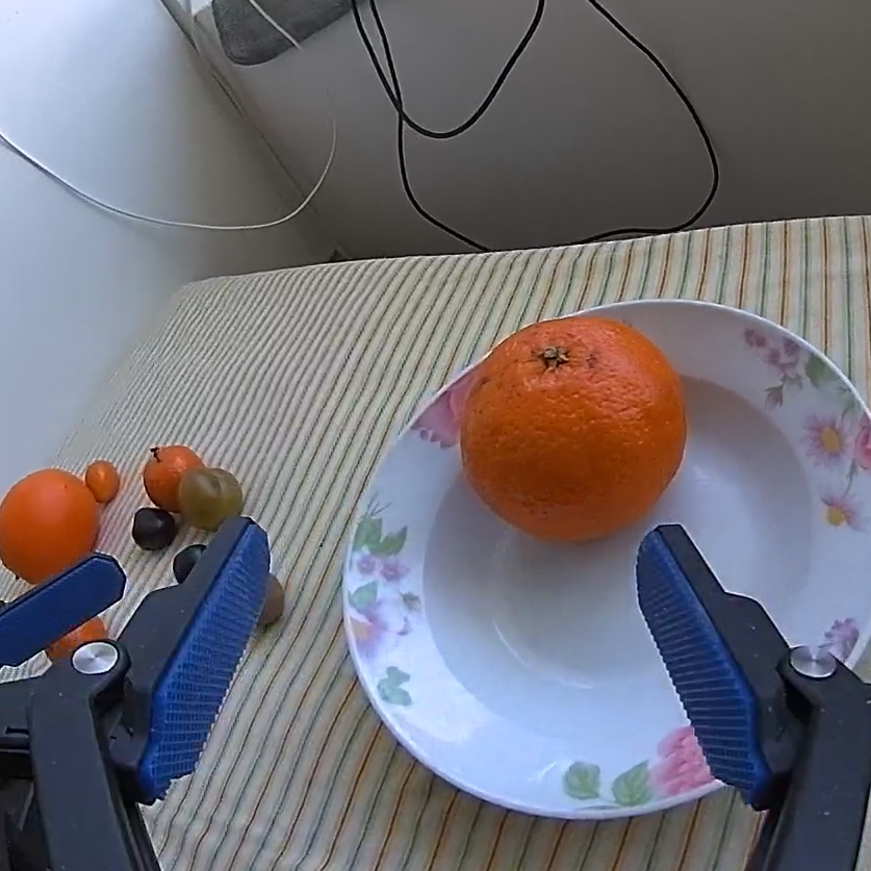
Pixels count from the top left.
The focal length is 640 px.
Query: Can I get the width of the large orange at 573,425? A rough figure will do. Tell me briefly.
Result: Something like 69 millimeters.
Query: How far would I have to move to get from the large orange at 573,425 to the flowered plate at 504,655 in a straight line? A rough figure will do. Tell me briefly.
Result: The distance is about 80 millimeters.
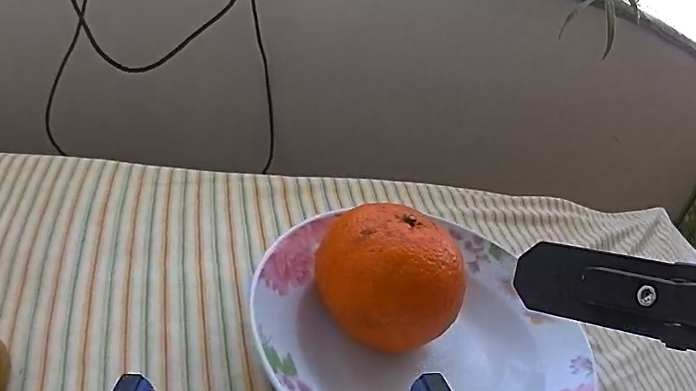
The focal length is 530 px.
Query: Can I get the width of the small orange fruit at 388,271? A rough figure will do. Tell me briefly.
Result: Something like 72 millimeters.
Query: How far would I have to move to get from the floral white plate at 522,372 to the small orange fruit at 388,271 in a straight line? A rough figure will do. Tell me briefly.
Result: The distance is about 98 millimeters.
